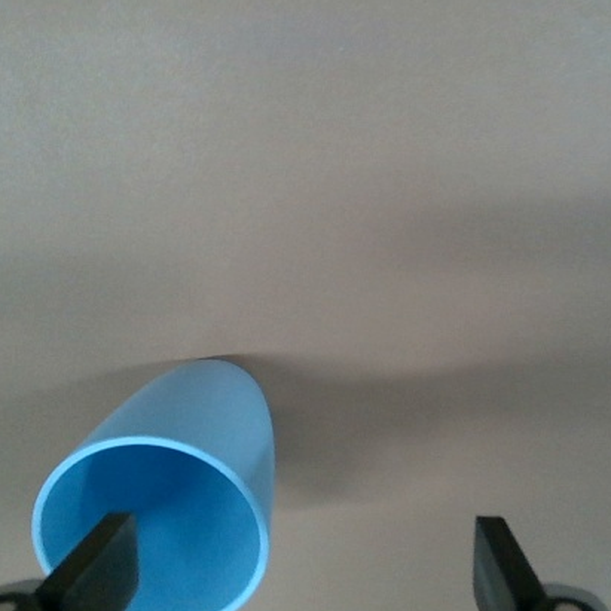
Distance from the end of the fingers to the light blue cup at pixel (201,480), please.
12.6 cm
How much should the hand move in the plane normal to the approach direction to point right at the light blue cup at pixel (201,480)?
5.8 cm to the left and 2.9 cm down
